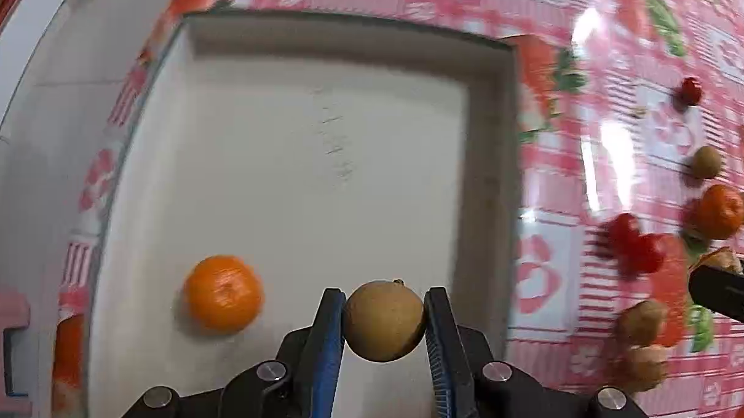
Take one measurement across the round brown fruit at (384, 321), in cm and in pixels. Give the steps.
Physical size ≈ 2.5 cm
Endpoints: (384, 280), (384, 362)
Size in the image = 362 - 280 = 82 px
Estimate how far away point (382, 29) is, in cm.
20.3
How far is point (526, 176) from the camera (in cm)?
21.4
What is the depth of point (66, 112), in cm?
85.2
